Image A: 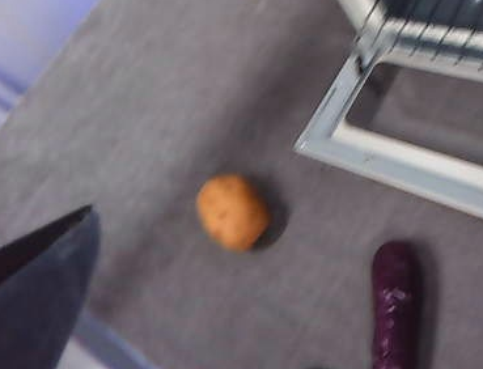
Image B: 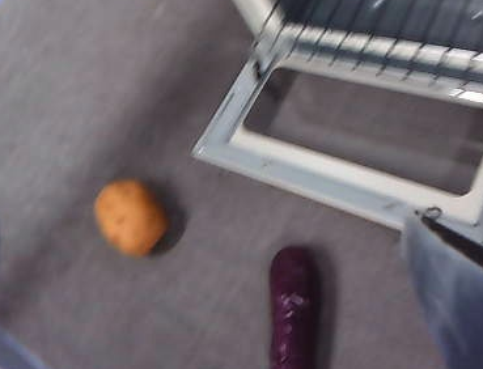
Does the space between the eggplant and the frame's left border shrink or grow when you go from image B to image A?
grow
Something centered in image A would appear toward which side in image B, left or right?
left
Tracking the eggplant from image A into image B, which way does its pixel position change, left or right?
left
